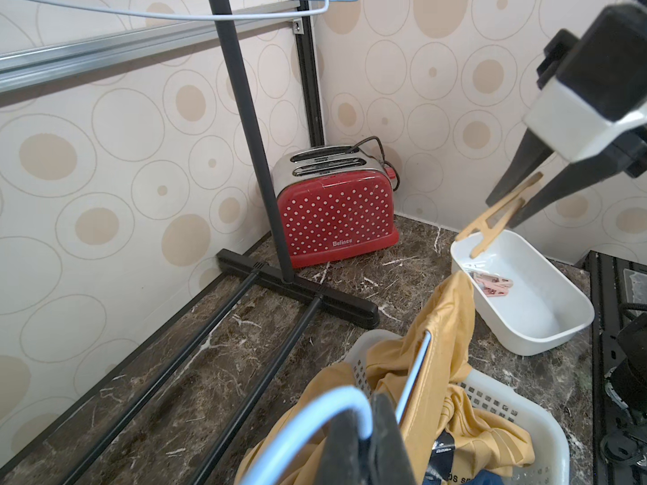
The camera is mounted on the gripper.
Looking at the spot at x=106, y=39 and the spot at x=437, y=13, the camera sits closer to the spot at x=106, y=39.
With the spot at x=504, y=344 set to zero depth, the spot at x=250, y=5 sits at 14.2 cm.
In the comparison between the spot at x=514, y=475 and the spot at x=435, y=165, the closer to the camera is the spot at x=514, y=475.
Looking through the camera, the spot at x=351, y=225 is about 64.0 cm away.
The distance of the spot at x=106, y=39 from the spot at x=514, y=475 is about 74.0 cm.
